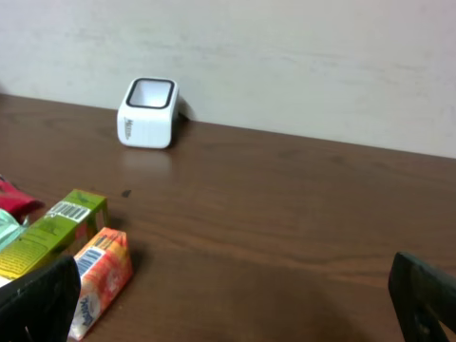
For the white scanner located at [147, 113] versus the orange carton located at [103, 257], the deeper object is the white scanner.
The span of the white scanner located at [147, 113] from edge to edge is 91 mm.
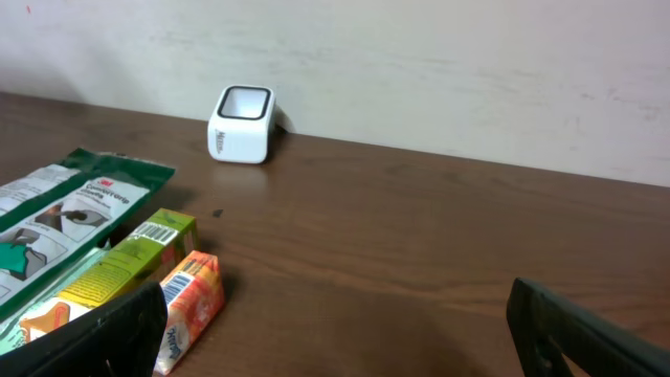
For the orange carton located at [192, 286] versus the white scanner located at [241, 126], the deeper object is the white scanner.
